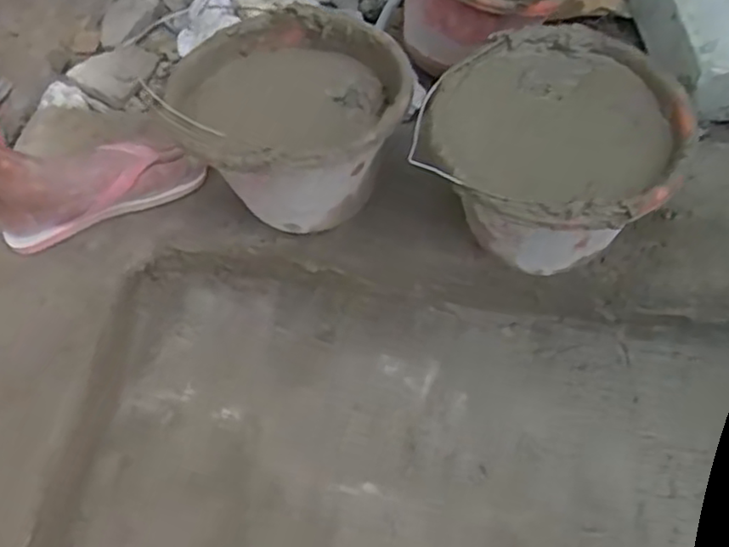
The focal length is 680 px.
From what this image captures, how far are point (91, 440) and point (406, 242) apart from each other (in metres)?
0.424

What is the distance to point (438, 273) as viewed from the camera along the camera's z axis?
76.9 centimetres

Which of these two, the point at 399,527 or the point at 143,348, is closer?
the point at 399,527

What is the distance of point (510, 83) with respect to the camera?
68.1 cm

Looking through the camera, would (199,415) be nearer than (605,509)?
No

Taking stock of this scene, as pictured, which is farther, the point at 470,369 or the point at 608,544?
the point at 470,369

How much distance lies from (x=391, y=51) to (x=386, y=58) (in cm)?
1.1

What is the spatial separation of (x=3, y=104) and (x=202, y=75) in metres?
0.469

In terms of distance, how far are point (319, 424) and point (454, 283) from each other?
0.737 feet

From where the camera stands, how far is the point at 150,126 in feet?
2.966

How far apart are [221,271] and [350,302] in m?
0.164

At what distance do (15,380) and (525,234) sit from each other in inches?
21.76

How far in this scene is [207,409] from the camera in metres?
0.800

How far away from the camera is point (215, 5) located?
105.0cm

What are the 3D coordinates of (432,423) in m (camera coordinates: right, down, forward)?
(0.077, 0.171, 0.775)

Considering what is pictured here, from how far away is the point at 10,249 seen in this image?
80.0cm

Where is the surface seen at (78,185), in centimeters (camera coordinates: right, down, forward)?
(-31.4, -9.7, 74.7)

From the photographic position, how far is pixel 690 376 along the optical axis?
78.0 centimetres

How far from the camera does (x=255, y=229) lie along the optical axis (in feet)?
2.598

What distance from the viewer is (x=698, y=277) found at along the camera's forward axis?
700 millimetres

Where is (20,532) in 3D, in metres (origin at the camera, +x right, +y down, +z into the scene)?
(-0.331, 0.250, 0.655)
